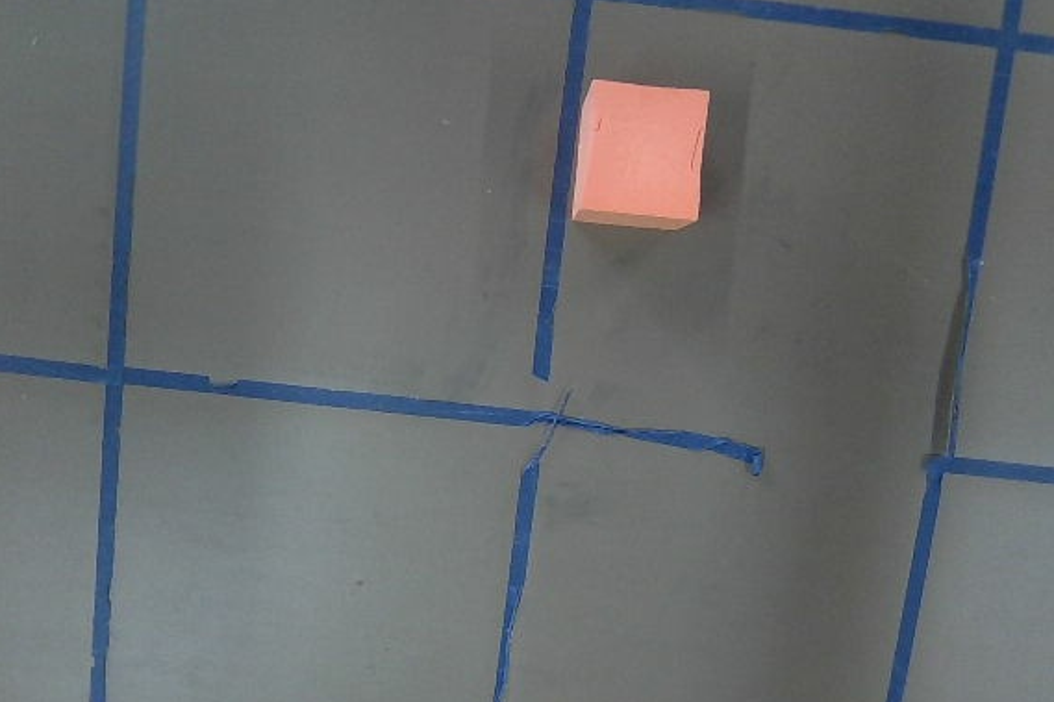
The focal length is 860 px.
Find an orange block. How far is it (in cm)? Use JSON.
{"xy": [641, 134], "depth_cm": 42.4}
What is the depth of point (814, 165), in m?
0.484
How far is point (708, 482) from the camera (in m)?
0.509
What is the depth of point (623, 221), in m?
0.467
